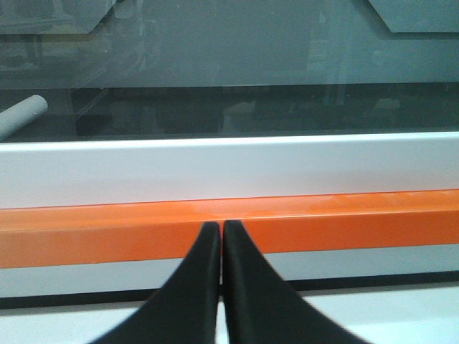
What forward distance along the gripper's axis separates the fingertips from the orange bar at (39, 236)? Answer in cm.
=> 5.6 centimetres.
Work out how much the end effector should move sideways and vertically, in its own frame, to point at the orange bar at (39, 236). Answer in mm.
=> 94 millimetres left, 35 millimetres down.
